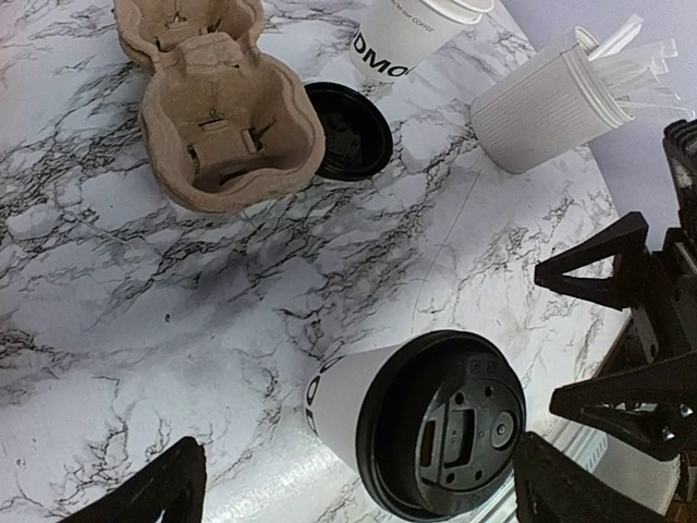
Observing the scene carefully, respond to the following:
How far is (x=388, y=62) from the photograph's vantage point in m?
0.294

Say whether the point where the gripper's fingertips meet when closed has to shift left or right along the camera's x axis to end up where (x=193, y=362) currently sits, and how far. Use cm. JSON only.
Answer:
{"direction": "left", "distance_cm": 10.1}

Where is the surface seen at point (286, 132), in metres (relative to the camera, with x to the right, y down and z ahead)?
(-0.044, -0.087, 0.222)

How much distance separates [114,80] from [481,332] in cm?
37.3

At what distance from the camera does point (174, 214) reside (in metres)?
0.220

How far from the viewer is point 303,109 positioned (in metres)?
0.216

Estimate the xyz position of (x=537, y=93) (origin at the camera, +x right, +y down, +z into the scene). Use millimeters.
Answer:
(173, -166, 293)

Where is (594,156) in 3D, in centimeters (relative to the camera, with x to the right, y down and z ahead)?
(42.0, -19.8, 53.3)

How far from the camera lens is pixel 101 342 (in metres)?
0.184

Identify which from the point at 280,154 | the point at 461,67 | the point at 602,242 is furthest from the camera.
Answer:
the point at 461,67

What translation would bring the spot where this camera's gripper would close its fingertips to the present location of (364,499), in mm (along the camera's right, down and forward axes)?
(6, 117, 143)

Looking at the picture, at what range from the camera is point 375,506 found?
238 millimetres

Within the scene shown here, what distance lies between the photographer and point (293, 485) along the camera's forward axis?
8.56 inches

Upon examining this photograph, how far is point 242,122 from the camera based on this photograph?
23.9cm

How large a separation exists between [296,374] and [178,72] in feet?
0.691

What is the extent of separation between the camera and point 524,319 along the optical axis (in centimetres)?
34.7

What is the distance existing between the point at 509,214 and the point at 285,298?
0.844 feet

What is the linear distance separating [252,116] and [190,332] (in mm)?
153

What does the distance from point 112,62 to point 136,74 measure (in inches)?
1.03

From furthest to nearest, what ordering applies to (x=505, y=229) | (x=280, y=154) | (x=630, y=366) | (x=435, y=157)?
(x=630, y=366) > (x=505, y=229) > (x=435, y=157) > (x=280, y=154)

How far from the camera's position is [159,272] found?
8.25 inches

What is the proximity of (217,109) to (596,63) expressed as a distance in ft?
1.007

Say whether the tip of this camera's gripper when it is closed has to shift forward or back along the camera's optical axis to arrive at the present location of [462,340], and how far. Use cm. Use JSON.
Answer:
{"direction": "forward", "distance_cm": 5.7}

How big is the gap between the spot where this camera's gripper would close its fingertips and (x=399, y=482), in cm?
4.3

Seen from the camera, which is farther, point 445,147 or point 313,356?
point 445,147

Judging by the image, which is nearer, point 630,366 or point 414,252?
point 414,252

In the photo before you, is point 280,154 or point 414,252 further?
point 414,252
